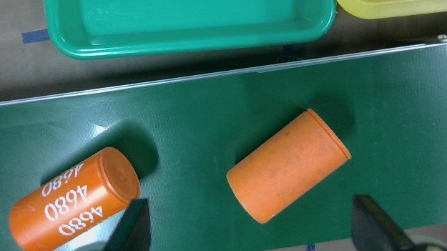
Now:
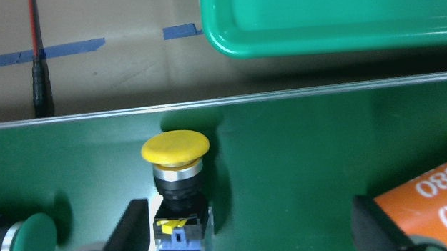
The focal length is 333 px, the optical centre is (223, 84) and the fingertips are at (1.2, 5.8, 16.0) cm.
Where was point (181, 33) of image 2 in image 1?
[38, 37]
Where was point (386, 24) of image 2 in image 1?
[206, 30]
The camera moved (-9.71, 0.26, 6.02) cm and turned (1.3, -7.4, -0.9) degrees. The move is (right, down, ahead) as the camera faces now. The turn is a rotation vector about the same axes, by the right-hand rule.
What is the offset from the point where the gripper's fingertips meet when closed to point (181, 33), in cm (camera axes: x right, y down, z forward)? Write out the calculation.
Same point in image 1: (38, 37)
Lens distortion: small
With the camera's turn undone = (38, 37) rotated by (-1.3, 7.4, 0.9) degrees = (92, 45)
Disparity in x = 92 - 181 = -89 px
Pixels from centre = 92 - 223 = -131 px
Depth = (focal length * move right - pixels from centre * move ahead) / disparity = (333 * (-9.71) - (-131) * 6.02) / (-89) = (-3233.43 - (-788.62)) / (-89) = -2444.81 / (-89) = 27.5 cm
Right of the camera = (x - centre x) * depth / focal length = (181 - 223) * 27.5 / 333 = -3.5 cm
Down from the camera = (y - centre y) * depth / focal length = (33 - 84) * 27.5 / 333 = -4.2 cm
Offset = (right, down, depth) - fingertips = (-3.5, -4.2, 27.5) - (1.2, 5.8, 16.0) = (-4.7, -10.0, 11.5) cm
Is that point where the fingertips would close? no
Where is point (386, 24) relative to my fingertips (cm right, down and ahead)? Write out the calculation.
Same point in image 1: (206, 30)
Lens distortion: small
With the camera's turn undone = (206, 30) rotated by (-1.3, 7.4, 0.9) degrees = (250, 38)
Disparity in x = 250 - 386 = -136 px
Pixels from centre = 250 - 223 = 27 px
Depth = (focal length * move right - pixels from centre * move ahead) / disparity = (333 * (-9.71) - 27 * 6.02) / (-136) = (-3233.43 - 162.54) / (-136) = -3395.97 / (-136) = 25.0 cm
Right of the camera = (x - centre x) * depth / focal length = (386 - 223) * 25.0 / 333 = 12.2 cm
Down from the camera = (y - centre y) * depth / focal length = (24 - 84) * 25.0 / 333 = -4.5 cm
Offset = (right, down, depth) - fingertips = (12.2, -4.5, 25.0) - (1.2, 5.8, 16.0) = (11.0, -10.3, 9.0) cm
Is that point where the fingertips would close? no
